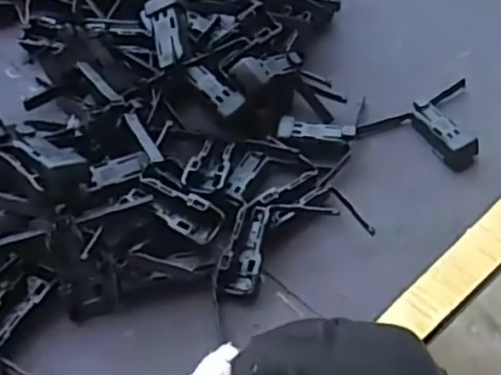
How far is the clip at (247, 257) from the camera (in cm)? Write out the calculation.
Edges: (249, 207), (236, 296)
True span ≈ 4.6 cm
Span in pixels = √((249 − 236)² + (296 − 207)²) = 90 px
Focal length ≈ 650 px
Depth = focal length × true span / span in pixels = 650 × 4.6 / 90 = 33.2 cm
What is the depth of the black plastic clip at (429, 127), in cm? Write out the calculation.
Edges: (356, 134), (465, 85)
True span ≈ 7.4 cm
Span in pixels = √((465 − 356)² + (134 − 85)²) = 120 px
Depth = focal length × true span / span in pixels = 650 × 7.4 / 120 = 40.1 cm
